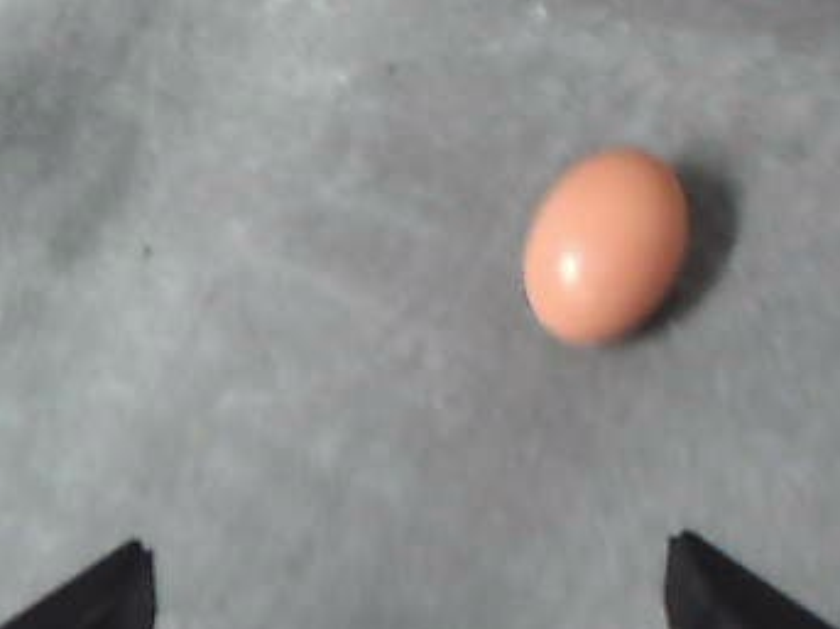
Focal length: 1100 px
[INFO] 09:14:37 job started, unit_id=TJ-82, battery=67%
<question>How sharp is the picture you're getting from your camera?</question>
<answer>It's rather soft and blurry, with little fine detail visible.</answer>
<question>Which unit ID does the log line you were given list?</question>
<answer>TJ-82</answer>
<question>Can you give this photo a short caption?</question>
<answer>Brown egg on a grey surface</answer>
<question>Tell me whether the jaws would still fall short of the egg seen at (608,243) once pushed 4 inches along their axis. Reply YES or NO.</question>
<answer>YES</answer>
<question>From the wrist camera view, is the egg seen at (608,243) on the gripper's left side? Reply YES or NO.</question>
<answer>NO</answer>
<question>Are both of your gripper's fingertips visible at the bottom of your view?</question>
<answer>Yes, a dark fingertip shows in each bottom corner.</answer>
